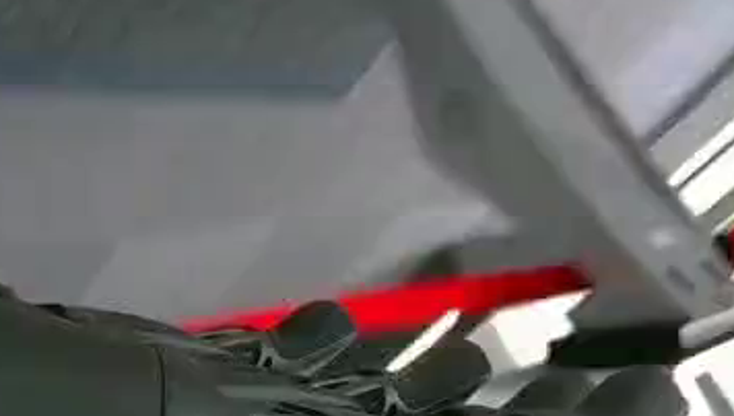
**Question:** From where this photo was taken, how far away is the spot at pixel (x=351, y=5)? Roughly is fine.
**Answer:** The spot at pixel (x=351, y=5) is at a depth of 77 inches.

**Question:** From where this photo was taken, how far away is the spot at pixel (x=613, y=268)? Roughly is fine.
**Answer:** The spot at pixel (x=613, y=268) is at a depth of 49 inches.

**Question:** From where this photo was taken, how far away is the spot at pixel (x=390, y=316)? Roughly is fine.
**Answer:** The spot at pixel (x=390, y=316) is at a depth of 42 inches.

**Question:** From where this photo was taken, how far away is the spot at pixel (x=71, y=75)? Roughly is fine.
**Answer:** The spot at pixel (x=71, y=75) is at a depth of 69 inches.

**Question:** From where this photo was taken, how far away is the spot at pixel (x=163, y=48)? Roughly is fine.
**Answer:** The spot at pixel (x=163, y=48) is at a depth of 72 inches.

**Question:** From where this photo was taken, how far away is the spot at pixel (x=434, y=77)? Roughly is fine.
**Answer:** The spot at pixel (x=434, y=77) is at a depth of 58 inches.

